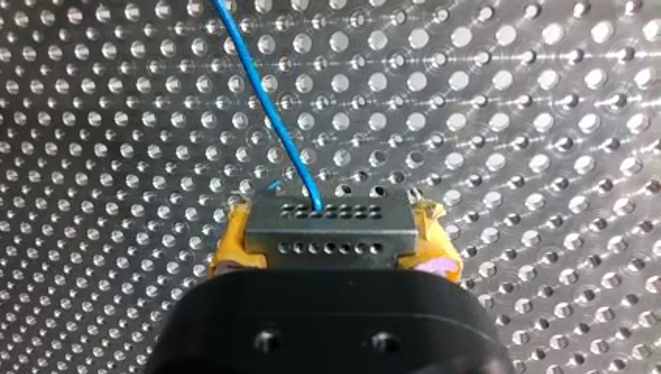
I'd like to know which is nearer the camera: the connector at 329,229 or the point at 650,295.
connector at 329,229
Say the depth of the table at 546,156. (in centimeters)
22.9
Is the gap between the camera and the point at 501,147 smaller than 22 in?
yes
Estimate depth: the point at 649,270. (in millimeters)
233
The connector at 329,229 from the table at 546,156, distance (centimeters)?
15.6
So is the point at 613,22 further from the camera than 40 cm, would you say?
no
